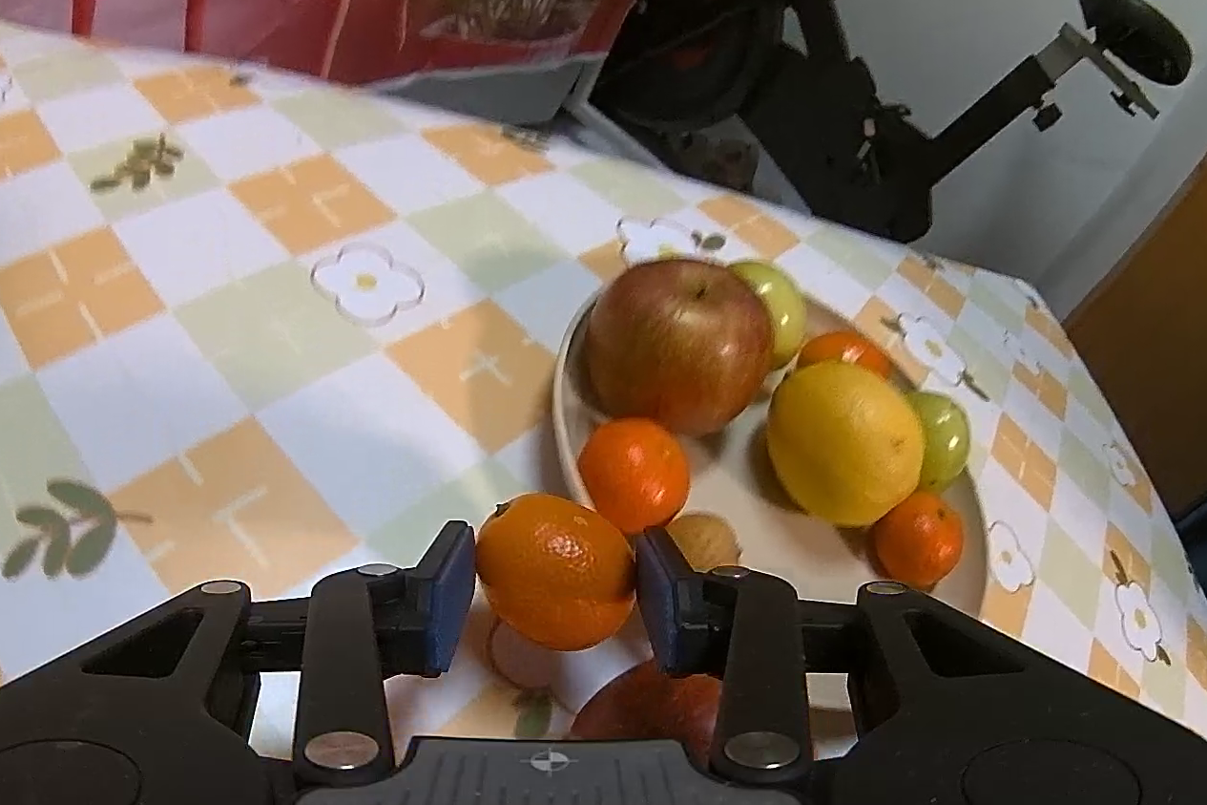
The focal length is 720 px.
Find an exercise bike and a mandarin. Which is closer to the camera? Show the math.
Exercise bike: at (852, 89), depth ≈ 95.6 cm
Mandarin: at (555, 570), depth ≈ 14.3 cm
Comparison: 14.3 < 95.6
Closer to the camera: mandarin
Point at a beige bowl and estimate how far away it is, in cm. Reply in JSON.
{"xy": [566, 384], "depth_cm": 23.5}
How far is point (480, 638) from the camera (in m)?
0.195
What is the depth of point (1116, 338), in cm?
67.8
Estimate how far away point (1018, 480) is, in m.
0.338
